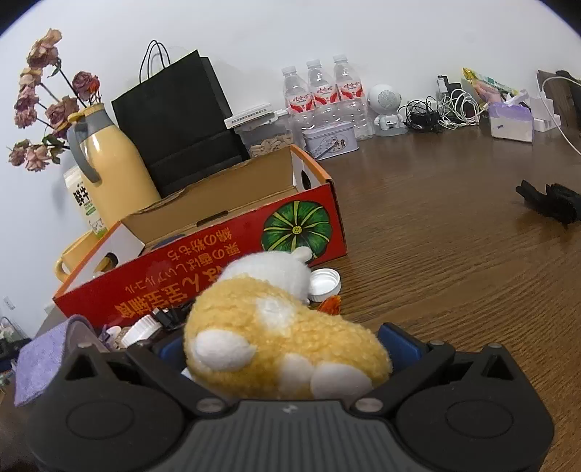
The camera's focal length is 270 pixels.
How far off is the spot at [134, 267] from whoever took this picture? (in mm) 210 millimetres.
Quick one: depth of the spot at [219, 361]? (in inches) 3.4 inches.
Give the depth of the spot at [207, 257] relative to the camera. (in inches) 8.6 inches.
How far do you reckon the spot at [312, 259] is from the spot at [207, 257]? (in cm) 8.9 centimetres.
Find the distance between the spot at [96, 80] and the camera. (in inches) 13.0 inches.
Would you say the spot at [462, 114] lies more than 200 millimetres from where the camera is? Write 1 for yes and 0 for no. 1
